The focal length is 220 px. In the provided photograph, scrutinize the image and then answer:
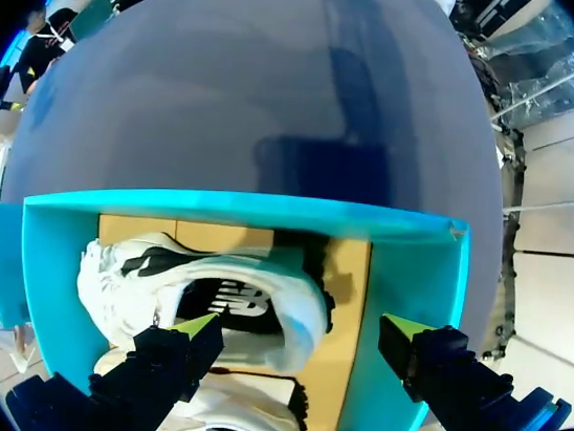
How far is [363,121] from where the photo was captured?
0.236m

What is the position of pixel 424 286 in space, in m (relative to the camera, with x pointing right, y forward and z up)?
(0.083, 0.110, -0.042)

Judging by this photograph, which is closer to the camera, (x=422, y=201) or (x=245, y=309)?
(x=245, y=309)

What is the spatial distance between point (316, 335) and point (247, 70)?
302 millimetres

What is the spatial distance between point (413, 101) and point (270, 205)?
0.277 m

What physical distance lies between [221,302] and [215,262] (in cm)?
5.7

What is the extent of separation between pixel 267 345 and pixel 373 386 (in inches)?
4.29

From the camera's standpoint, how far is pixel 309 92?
241mm

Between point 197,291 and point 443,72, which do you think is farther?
point 443,72

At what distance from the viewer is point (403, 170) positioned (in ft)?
0.750

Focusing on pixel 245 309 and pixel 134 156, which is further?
pixel 134 156

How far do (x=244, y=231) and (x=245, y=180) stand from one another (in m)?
0.054

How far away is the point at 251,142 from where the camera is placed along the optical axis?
9.32 inches

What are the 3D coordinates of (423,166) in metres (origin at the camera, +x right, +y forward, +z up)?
(0.164, 0.229, 0.064)

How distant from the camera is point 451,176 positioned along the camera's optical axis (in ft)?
0.742

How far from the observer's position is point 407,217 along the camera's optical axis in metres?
0.086

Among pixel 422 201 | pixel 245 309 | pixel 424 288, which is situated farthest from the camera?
pixel 422 201

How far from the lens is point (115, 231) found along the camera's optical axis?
0.228m

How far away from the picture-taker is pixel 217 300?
6.97 inches

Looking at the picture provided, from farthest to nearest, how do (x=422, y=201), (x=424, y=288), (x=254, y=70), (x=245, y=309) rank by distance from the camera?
(x=254, y=70) → (x=422, y=201) → (x=245, y=309) → (x=424, y=288)

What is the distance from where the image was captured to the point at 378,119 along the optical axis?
0.773 ft

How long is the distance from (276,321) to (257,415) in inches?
3.95

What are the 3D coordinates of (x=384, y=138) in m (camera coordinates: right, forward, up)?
(0.113, 0.233, 0.093)
